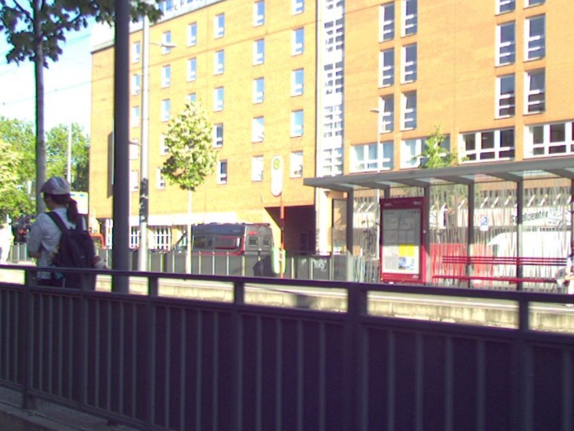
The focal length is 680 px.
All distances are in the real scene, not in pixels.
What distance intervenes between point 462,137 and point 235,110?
752 inches

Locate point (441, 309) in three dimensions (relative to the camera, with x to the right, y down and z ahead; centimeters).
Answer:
(287, 170, 1254)

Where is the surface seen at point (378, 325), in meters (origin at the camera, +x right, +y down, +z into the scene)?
(1.70, 1.98, 12.57)

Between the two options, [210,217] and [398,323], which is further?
[210,217]

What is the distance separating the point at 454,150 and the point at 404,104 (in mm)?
4766

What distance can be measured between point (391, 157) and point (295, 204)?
8.02m

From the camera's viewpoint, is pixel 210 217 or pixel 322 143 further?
pixel 210 217

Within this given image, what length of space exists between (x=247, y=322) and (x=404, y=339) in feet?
10.7

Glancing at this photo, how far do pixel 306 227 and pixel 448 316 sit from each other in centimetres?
3958

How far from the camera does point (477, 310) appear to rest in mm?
12038

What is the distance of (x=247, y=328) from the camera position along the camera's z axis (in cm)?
1215

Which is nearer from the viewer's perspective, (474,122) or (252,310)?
(252,310)

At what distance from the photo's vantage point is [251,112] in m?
49.9

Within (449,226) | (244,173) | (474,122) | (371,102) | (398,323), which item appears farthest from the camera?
(244,173)

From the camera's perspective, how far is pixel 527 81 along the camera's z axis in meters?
35.6

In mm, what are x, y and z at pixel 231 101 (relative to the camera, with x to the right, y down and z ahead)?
(-4109, -8285, 51491)

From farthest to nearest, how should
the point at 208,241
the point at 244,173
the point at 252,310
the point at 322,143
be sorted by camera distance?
the point at 244,173 > the point at 322,143 > the point at 208,241 > the point at 252,310

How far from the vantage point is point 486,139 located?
133 feet

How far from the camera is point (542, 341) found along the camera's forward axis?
10511 mm

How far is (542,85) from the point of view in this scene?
3689 cm

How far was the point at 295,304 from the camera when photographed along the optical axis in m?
15.1

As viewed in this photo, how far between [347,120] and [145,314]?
102 ft

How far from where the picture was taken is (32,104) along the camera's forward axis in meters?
6.02
